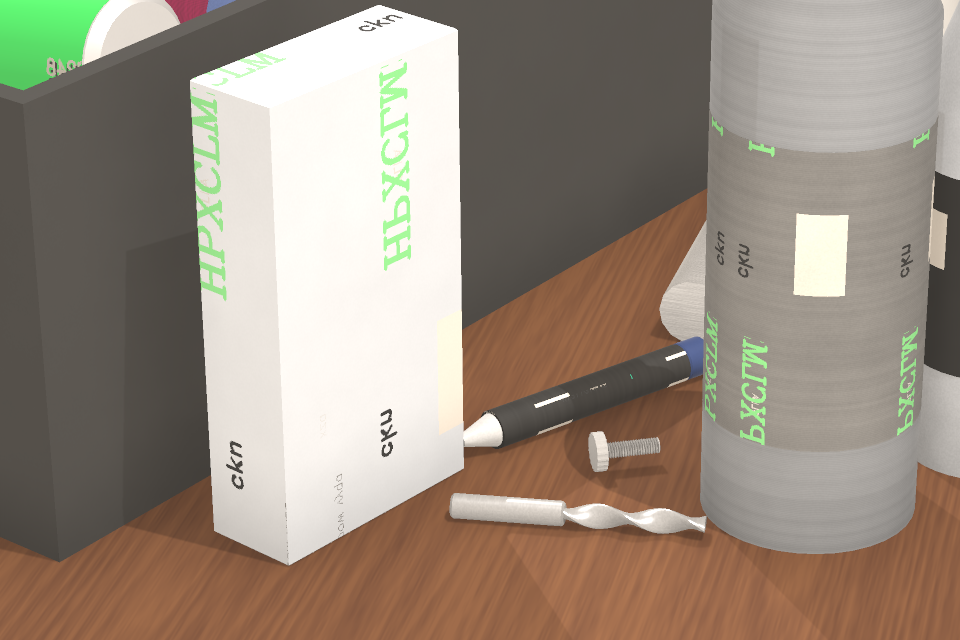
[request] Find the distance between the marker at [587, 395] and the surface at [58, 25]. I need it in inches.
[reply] Around 9.3 inches.
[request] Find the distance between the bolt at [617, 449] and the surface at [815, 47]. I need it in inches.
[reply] Around 7.8 inches.
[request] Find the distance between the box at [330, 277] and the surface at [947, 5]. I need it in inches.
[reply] Around 15.5 inches.
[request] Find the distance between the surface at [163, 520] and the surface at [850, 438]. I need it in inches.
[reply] Around 9.6 inches.
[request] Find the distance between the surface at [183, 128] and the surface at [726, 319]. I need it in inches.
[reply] Around 7.7 inches.
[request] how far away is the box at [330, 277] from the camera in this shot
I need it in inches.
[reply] Around 41.3 inches.
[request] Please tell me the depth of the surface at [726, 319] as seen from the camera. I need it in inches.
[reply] Around 41.8 inches.
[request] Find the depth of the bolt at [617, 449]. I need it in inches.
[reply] Around 44.6 inches.
